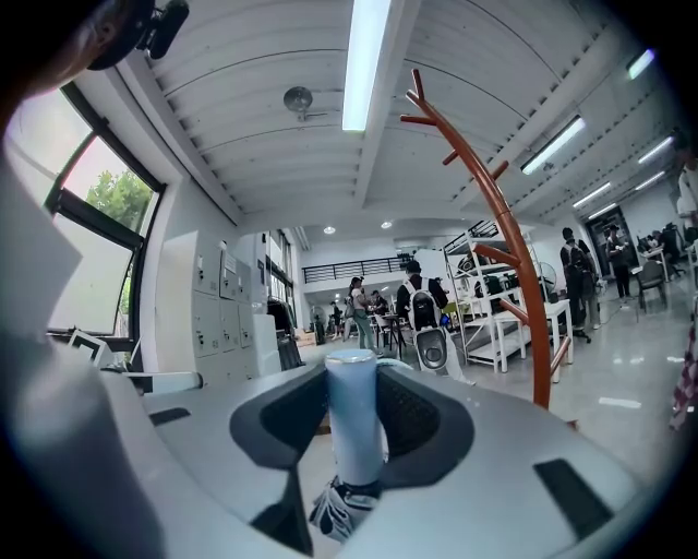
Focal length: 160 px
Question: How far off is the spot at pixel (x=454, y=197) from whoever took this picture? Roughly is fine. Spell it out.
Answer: Two hundred sixty-seven centimetres.

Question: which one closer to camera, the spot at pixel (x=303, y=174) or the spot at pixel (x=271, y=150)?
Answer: The spot at pixel (x=271, y=150).

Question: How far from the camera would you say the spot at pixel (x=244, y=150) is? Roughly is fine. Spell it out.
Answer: One hundred thirty-two centimetres.

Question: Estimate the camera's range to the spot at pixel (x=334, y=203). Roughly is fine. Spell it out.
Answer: Two hundred fifty centimetres.

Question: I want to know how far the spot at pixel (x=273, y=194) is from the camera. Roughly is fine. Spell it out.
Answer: Two hundred eleven centimetres.

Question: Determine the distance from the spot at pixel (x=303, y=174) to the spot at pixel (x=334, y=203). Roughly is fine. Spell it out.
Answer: Seventy-two centimetres.

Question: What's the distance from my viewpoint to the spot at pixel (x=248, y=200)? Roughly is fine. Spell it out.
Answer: Two hundred nine centimetres.

